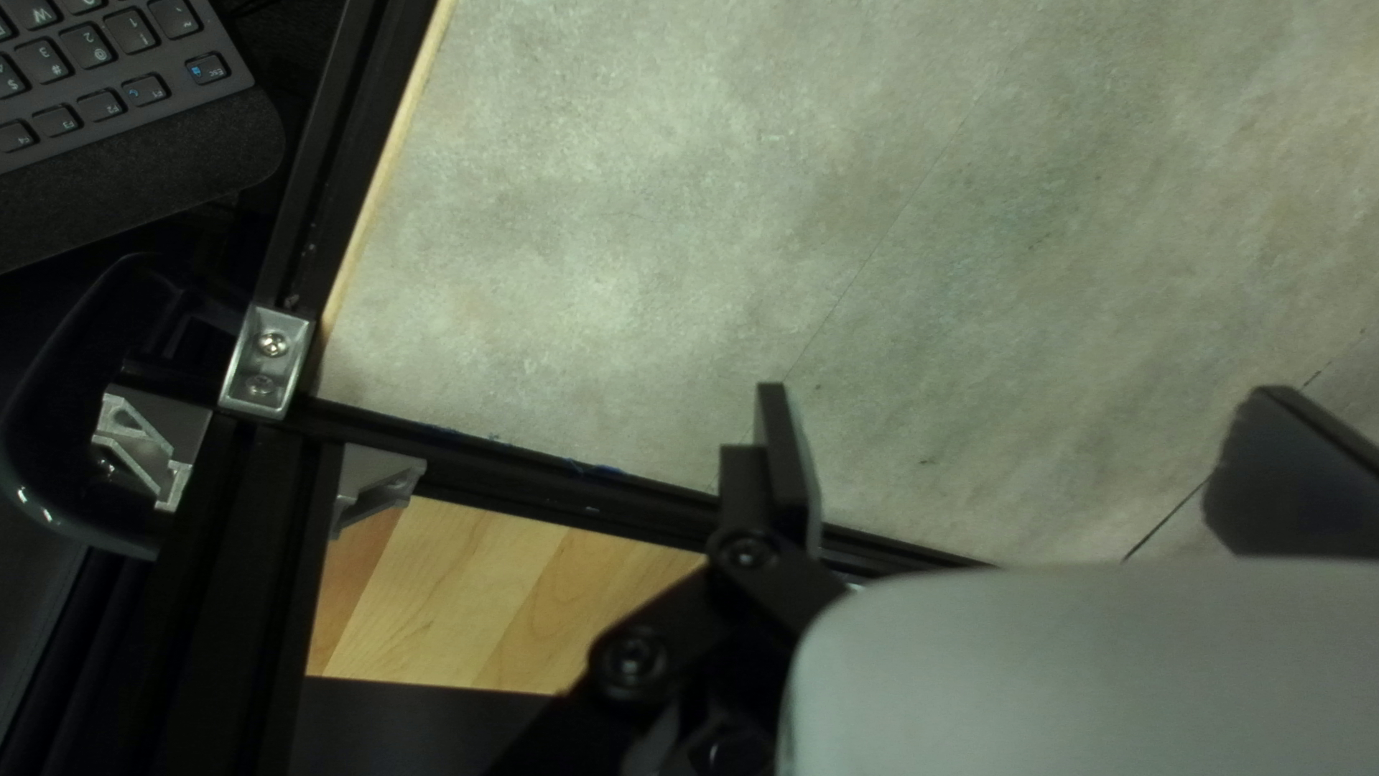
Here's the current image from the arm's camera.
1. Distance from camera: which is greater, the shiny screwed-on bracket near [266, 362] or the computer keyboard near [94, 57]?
the computer keyboard
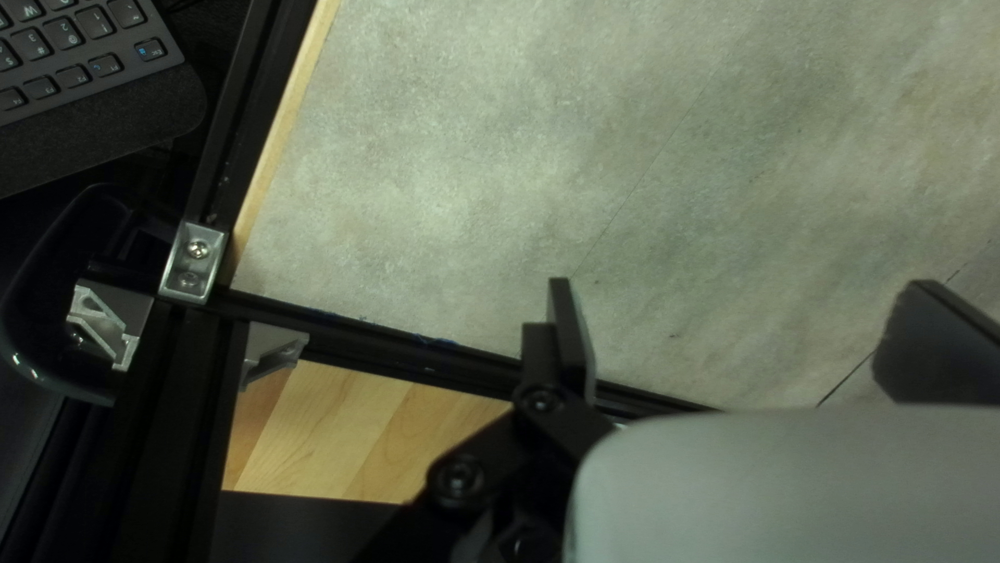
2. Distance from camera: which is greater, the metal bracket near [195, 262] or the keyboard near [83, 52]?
the keyboard
